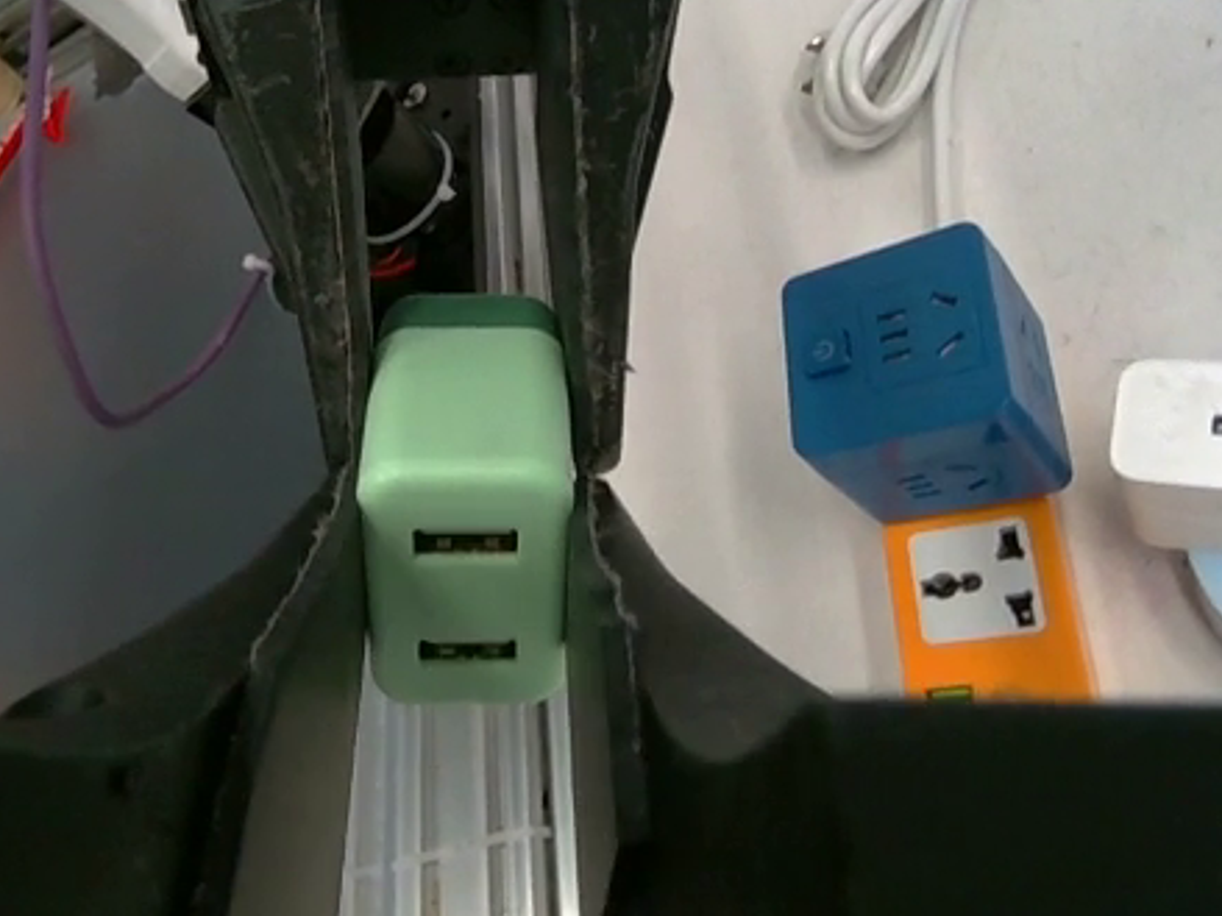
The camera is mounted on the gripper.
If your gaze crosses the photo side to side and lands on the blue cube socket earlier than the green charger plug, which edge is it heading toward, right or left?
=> left
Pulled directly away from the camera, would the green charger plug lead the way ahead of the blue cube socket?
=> no
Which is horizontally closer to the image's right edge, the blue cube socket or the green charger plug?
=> the blue cube socket
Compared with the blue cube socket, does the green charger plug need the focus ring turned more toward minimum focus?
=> yes
